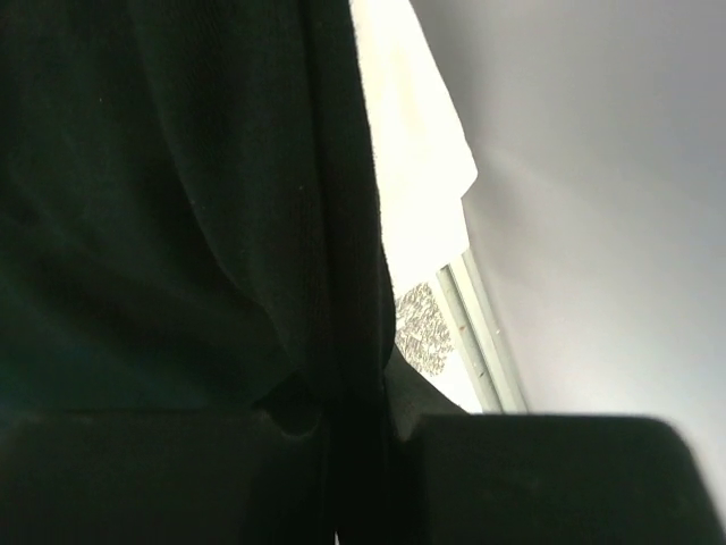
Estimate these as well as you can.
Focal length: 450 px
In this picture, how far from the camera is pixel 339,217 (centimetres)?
8.0
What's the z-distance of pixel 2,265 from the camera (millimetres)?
137
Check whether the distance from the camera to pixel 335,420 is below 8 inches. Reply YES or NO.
YES
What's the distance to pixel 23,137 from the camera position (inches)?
5.1
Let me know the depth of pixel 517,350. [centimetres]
28.7
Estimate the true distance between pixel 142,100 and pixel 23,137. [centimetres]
4.3
